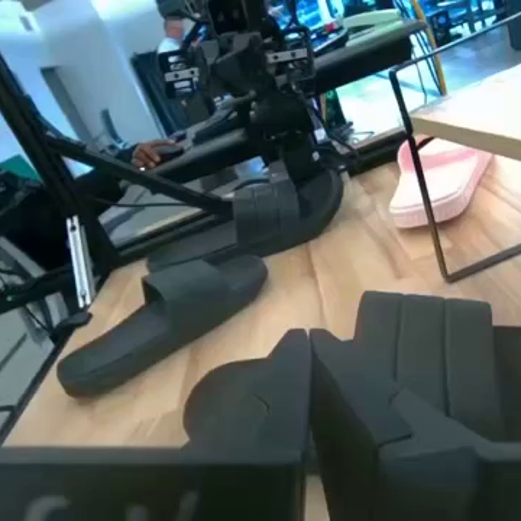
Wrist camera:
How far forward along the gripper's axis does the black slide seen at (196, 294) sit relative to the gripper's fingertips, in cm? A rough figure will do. approx. 34 centimeters
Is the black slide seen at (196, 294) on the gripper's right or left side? left
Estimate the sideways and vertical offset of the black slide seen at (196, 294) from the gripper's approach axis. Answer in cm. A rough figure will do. left by 8 centimeters, then down by 14 centimeters
